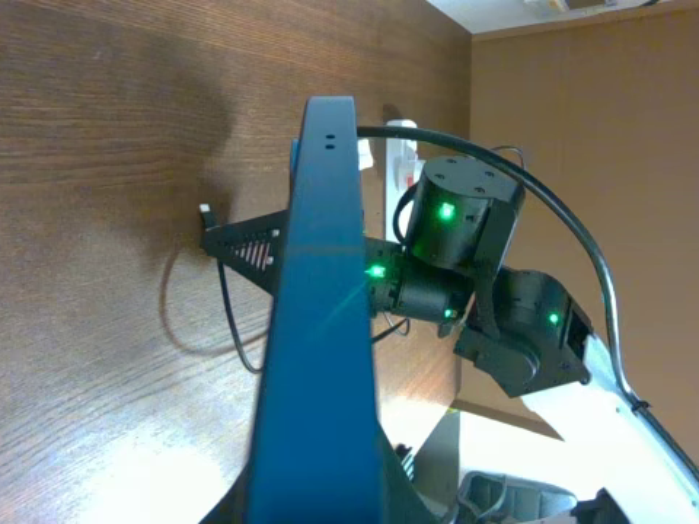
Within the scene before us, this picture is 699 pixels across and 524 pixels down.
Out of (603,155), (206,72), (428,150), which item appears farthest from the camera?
(603,155)

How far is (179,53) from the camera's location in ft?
1.18

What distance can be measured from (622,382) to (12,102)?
434 millimetres

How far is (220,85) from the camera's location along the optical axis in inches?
15.70

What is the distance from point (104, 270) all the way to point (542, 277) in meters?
0.31

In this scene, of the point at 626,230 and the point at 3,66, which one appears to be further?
the point at 626,230

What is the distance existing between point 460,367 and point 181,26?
97.6 cm

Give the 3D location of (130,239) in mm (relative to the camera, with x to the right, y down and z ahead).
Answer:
(-157, -16, 335)

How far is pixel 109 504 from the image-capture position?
0.34 m

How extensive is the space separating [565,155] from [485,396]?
576 mm

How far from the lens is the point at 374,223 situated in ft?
2.19

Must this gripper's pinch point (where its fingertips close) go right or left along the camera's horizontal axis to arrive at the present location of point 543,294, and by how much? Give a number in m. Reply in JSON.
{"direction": "right", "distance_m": 0.142}

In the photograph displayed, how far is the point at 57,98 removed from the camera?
28.4 cm

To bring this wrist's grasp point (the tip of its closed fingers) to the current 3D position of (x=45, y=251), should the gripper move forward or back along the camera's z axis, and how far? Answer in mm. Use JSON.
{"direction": "forward", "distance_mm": 189}

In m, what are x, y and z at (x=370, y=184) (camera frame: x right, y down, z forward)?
(0.028, -0.106, 0.645)

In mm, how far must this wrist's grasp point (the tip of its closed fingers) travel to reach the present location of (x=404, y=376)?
746

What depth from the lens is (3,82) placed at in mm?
258

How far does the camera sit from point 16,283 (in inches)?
10.70

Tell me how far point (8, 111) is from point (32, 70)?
0.097 ft

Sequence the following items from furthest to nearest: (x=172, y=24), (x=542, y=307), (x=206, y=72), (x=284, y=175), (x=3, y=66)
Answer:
(x=284, y=175) → (x=206, y=72) → (x=172, y=24) → (x=542, y=307) → (x=3, y=66)

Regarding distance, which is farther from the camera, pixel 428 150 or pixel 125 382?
pixel 428 150

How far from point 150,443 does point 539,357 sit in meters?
0.30

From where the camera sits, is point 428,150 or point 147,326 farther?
point 428,150

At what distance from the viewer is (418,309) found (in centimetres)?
35.2

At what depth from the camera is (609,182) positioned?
0.90m

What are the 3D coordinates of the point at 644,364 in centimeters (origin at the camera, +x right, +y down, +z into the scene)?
(57.7, 20.1, 93.1)

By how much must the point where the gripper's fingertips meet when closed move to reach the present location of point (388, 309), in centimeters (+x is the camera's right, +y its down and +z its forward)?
(3.2, 0.2, 26.5)
